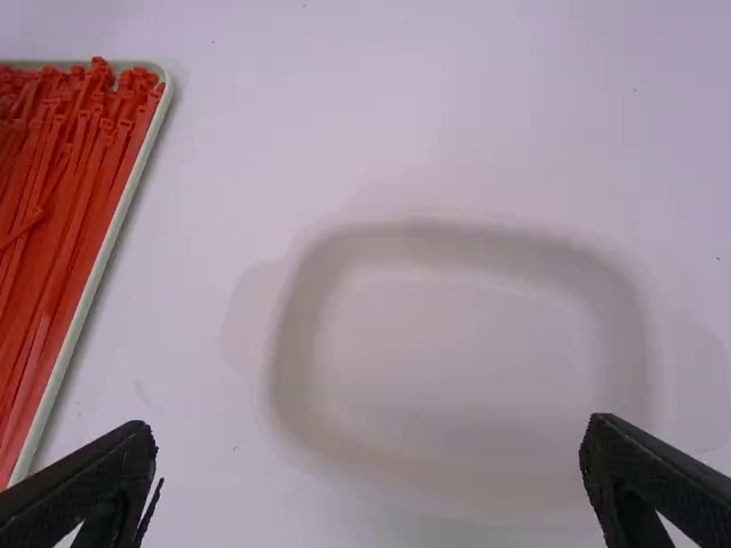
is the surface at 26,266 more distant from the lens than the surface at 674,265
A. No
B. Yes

B.

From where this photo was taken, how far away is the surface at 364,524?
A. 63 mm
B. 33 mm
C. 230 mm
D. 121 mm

C.

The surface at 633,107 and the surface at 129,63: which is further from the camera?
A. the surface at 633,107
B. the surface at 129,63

B.

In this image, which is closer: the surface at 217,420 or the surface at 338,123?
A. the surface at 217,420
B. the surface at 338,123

A.

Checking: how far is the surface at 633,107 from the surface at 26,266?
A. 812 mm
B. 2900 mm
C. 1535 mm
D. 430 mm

D.

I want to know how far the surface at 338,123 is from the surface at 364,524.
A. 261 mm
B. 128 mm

A.

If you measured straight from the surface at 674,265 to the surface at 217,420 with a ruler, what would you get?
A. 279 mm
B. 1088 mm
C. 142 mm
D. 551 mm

A.

